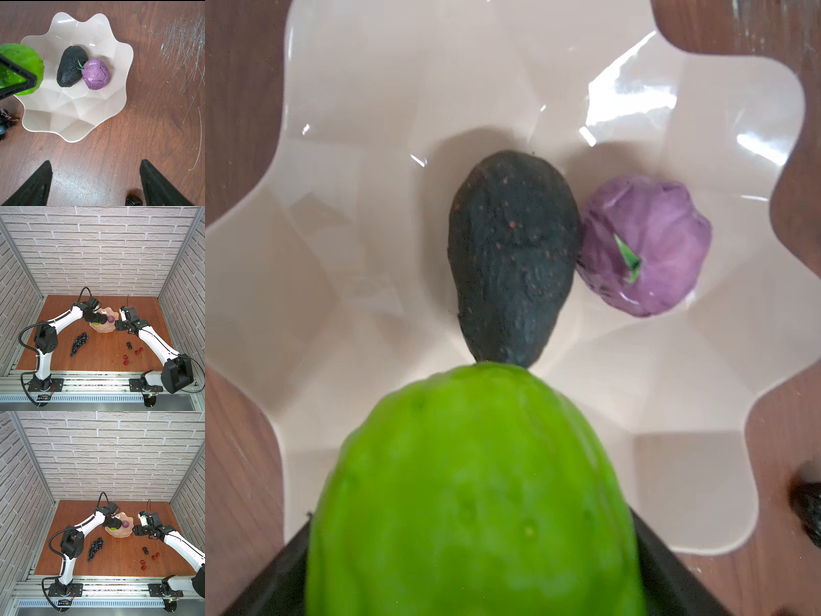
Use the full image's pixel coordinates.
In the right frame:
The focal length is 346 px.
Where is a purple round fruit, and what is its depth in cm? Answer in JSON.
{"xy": [651, 245], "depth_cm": 13.7}
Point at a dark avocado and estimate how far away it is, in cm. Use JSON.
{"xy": [515, 255], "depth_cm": 13.4}
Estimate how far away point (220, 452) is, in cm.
17.1
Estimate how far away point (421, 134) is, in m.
0.153
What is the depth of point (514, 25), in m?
0.144
